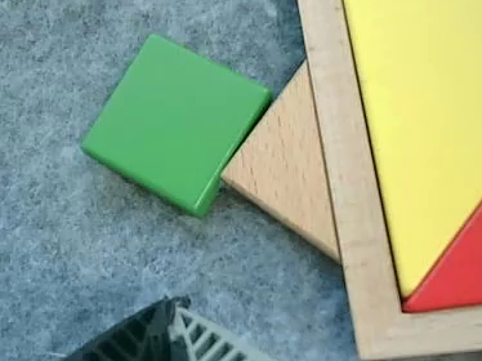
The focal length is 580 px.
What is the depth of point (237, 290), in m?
0.145
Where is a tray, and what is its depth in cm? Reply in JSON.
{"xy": [340, 178], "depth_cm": 13.3}
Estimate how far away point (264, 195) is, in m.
0.138
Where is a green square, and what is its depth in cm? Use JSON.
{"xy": [175, 121], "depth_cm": 14.5}
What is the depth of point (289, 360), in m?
0.139
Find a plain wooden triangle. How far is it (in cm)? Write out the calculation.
Pixel: (289, 166)
Endpoints: (222, 178), (322, 160)
Apparent size = sqrt((322 - 222)**2 + (178 - 160)**2) = 102 px
Real size ~ 2.4 cm
Distance from the camera = focal length * real size / apparent size = 580 * 2.4 / 102 = 13.6 cm
